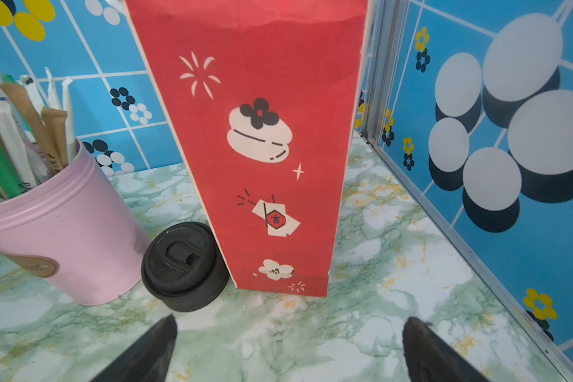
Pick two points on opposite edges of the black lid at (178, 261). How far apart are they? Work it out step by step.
Actual size ~ 9.4 cm
Edges: (166, 229), (198, 308)
Apparent size = sqrt((198 - 166)**2 + (308 - 229)**2) = 85 px
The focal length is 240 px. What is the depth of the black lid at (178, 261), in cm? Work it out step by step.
Depth = focal length * actual size / apparent size = 240 * 9.4 / 85 = 26.5 cm
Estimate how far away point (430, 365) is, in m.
0.071
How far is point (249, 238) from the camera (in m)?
0.216
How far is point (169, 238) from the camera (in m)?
0.279
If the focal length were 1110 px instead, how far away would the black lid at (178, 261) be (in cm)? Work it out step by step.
Depth = focal length * actual size / apparent size = 1110 * 9.4 / 85 = 122.8 cm
